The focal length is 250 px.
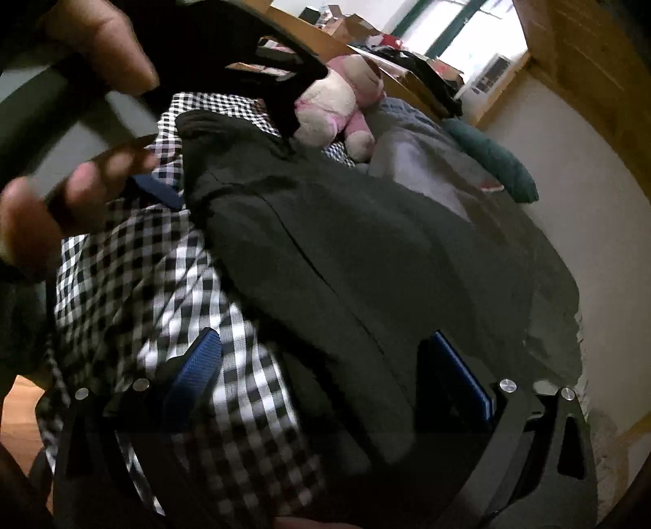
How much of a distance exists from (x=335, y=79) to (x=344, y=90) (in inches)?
1.09

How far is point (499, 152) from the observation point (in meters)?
0.605

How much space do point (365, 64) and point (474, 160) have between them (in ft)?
1.294

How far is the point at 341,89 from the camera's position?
36.6 centimetres

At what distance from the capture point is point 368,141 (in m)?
0.400

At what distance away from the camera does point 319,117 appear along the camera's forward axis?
0.341 metres

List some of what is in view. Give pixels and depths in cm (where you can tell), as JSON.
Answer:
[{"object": "plush toy", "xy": [342, 109], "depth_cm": 37.4}, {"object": "black-and-white checked cover", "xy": [134, 284]}, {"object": "dark garment", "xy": [346, 260]}]

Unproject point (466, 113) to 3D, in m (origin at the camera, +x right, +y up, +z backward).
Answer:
(0.675, 0.706, -0.873)

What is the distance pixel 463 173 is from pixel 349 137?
0.243m

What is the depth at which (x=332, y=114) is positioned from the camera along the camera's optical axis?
0.357 metres

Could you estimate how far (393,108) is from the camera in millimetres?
495

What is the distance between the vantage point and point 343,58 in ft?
1.232

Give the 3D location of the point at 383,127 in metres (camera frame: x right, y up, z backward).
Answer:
(0.122, 0.277, -0.443)

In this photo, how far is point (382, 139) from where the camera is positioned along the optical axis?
1.317 ft

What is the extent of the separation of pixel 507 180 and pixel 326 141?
26.37 inches
